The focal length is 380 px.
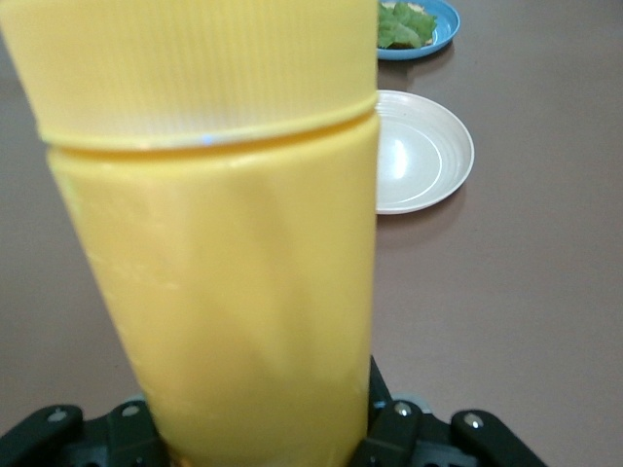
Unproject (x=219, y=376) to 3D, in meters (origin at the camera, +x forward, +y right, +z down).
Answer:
(0.078, -0.020, 0.029)

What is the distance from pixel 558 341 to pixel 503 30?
1.703 ft

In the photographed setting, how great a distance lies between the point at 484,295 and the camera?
33.5cm

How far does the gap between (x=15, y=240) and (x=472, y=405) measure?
470mm

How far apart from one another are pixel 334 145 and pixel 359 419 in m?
0.079

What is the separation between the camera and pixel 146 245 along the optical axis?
2.52 inches

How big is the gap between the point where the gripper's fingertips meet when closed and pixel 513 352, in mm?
227

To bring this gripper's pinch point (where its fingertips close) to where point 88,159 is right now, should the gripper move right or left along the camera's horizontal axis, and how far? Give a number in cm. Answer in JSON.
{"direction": "left", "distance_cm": 2.5}

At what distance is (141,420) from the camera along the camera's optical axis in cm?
10.8

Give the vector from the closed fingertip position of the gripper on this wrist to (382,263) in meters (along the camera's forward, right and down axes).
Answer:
(0.196, 0.076, -0.033)

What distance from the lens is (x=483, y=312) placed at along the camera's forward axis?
1.068 ft

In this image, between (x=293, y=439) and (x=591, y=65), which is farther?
(x=591, y=65)

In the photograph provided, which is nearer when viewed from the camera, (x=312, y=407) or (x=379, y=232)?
(x=312, y=407)

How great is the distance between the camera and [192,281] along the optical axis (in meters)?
0.067

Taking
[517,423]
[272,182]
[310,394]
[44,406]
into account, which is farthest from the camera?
[44,406]

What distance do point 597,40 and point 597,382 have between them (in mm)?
546

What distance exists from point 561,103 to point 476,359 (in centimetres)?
38.4

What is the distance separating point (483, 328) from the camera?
12.50 inches

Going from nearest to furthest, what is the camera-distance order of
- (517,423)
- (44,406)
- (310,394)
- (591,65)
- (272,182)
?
(272,182) → (310,394) → (517,423) → (44,406) → (591,65)

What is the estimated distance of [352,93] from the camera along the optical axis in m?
0.066

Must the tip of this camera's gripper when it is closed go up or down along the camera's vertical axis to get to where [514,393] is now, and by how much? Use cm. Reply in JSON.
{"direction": "down", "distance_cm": 6.2}

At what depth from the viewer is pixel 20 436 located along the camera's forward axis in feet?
0.321

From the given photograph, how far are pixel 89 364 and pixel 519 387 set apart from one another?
35.2 centimetres

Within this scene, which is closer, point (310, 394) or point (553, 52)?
point (310, 394)

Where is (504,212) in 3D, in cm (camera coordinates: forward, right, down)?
(38.7, 19.8, -2.3)

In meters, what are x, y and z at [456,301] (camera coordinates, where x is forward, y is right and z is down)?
(0.333, 0.126, 0.059)

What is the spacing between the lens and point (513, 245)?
14.31 inches
